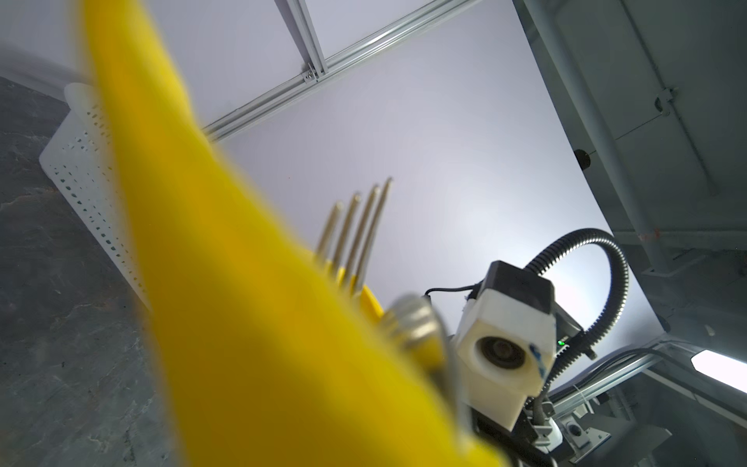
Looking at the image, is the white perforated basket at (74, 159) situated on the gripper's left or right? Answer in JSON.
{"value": "left"}
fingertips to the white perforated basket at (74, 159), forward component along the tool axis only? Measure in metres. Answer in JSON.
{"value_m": 0.258}
